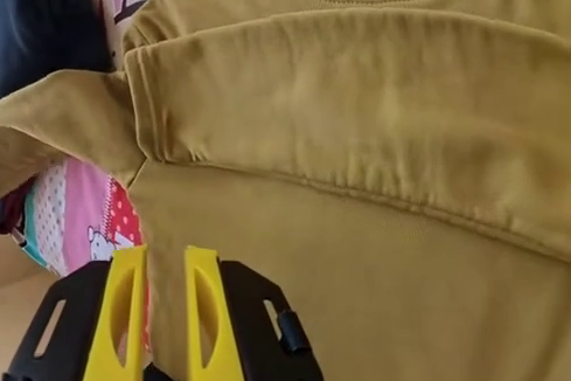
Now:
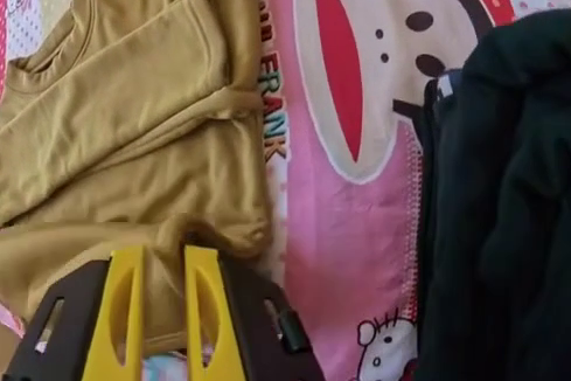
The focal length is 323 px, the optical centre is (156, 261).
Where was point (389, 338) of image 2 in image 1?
out of view
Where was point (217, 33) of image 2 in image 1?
out of view
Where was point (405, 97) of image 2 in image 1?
out of view
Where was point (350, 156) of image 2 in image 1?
out of view
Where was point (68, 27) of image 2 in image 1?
out of view
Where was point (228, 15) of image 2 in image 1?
out of view
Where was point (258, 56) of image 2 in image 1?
out of view
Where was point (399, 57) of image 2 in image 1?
out of view
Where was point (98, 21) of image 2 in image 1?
out of view
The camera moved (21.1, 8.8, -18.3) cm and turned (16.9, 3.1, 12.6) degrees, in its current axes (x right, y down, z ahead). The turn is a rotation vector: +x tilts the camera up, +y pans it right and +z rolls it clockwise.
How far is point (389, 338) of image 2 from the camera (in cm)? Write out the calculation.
In image 1: out of view, so can't triangulate
Estimated depth ≈ 19.8 cm
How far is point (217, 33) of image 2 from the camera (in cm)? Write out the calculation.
In image 1: out of view, so can't triangulate
Estimated depth ≈ 21.8 cm
